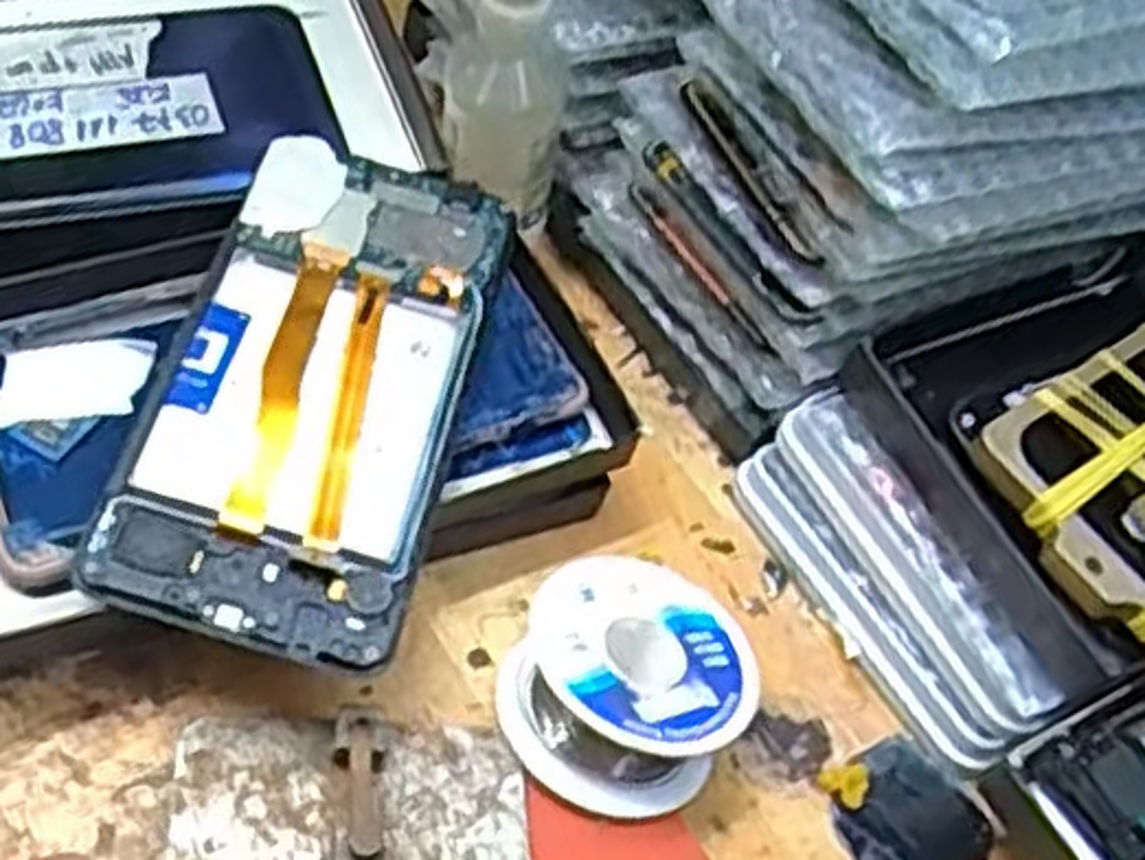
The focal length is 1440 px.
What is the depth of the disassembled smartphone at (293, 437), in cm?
35.4
